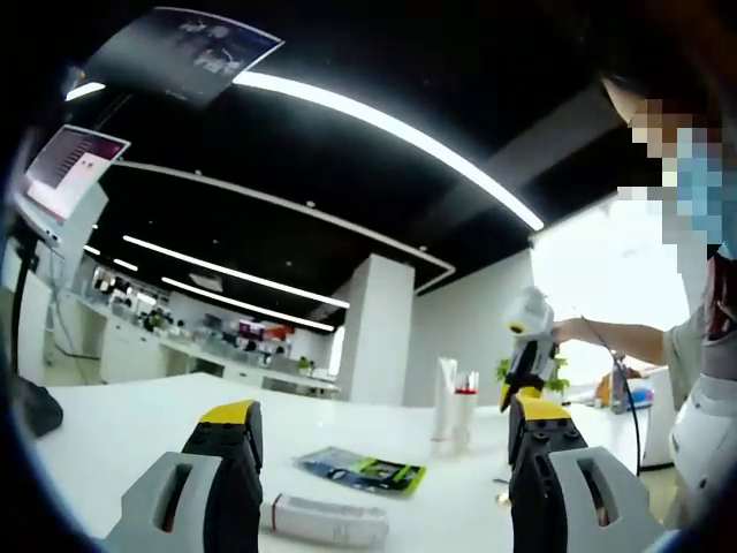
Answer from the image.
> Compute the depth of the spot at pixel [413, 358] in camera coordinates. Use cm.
446
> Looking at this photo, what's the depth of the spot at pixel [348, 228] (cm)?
337
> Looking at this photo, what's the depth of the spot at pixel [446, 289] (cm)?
429
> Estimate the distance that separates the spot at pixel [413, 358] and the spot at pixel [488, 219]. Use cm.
281
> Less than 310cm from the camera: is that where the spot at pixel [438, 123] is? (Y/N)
Y
